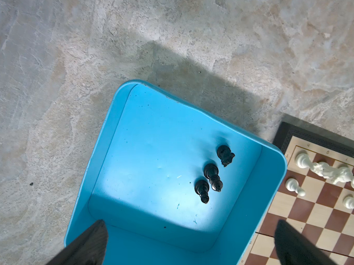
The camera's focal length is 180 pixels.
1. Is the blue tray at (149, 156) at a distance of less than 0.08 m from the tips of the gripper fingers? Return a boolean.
False
